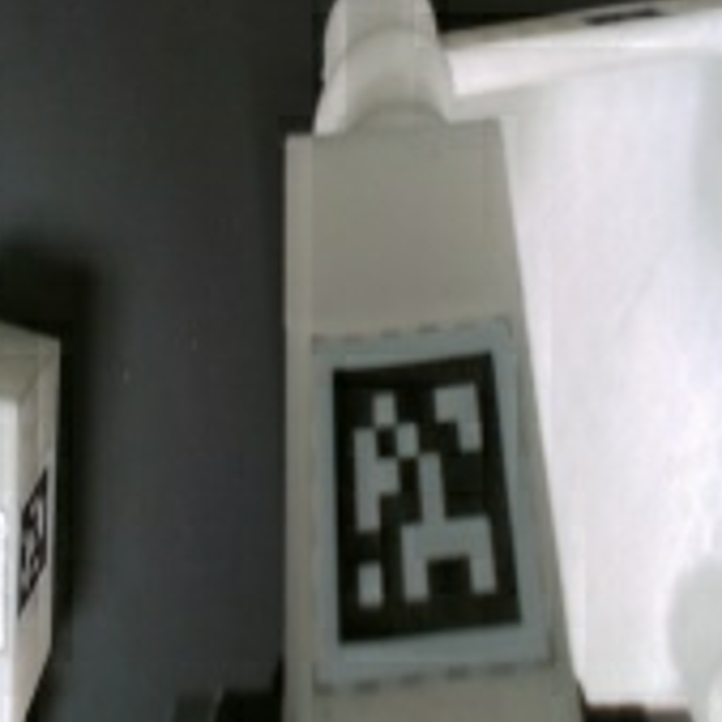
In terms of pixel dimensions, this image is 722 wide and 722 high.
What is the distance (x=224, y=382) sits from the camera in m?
0.211

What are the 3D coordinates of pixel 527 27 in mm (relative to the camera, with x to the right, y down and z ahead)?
(47, -53, 191)

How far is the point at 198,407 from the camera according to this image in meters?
0.212

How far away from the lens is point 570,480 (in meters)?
0.221

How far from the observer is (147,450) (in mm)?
214

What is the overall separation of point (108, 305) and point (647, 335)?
16.7 cm

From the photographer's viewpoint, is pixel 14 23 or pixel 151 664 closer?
pixel 14 23

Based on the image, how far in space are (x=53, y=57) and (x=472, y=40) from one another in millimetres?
116

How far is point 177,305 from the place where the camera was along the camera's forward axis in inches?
8.10

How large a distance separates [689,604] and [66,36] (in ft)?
0.730

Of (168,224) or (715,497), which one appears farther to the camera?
(715,497)

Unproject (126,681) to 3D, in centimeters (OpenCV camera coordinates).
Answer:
(-7.9, 6.0, 22.9)

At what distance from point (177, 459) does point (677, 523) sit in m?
0.166

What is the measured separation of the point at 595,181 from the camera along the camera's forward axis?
20.2 centimetres

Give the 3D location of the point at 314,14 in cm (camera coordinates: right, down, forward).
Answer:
(-1.3, -5.5, 19.2)

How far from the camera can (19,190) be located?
0.198 meters

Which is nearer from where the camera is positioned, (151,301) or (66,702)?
(151,301)

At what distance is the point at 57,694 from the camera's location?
229 mm

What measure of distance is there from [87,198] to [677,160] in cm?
17.5

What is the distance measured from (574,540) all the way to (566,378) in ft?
0.110

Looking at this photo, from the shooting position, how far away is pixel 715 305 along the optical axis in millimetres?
212
